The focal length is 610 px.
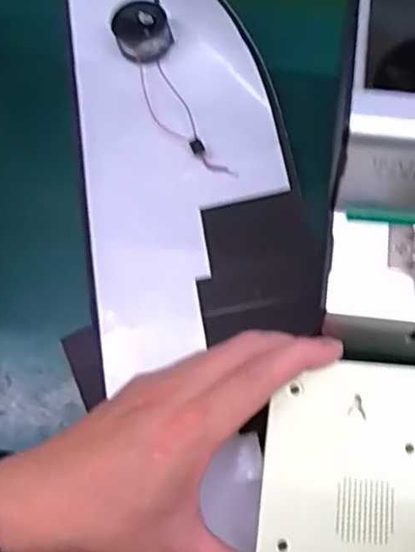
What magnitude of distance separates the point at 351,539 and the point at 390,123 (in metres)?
0.188

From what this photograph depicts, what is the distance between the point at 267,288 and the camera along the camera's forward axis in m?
0.374

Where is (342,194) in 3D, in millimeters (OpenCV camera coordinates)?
(71, -43, 307)

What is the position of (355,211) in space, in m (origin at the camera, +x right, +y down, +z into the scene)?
(0.075, -0.033, 0.296)

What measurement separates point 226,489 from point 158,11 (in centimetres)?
31.9

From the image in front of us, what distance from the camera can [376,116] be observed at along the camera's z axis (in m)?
0.243

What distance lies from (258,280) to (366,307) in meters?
0.103

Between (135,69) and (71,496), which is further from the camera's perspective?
(135,69)

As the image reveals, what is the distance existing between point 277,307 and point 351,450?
107mm

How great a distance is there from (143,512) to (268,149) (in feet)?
0.768

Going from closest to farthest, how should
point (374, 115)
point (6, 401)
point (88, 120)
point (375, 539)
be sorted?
point (374, 115)
point (375, 539)
point (6, 401)
point (88, 120)

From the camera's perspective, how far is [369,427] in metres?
0.292

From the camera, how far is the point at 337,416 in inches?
11.64

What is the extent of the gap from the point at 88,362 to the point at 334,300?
0.160m

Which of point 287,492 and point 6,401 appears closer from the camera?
point 287,492

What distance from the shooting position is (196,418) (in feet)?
0.909

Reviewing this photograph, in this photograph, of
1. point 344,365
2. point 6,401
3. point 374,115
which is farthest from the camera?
point 6,401

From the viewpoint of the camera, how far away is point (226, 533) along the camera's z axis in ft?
1.102

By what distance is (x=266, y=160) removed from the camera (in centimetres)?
39.7

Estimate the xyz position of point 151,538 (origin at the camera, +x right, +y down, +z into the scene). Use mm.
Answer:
(-23, 116, 279)

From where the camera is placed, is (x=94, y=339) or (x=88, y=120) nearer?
(x=94, y=339)

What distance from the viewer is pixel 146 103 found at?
41.9 cm

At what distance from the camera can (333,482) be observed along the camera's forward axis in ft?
0.935
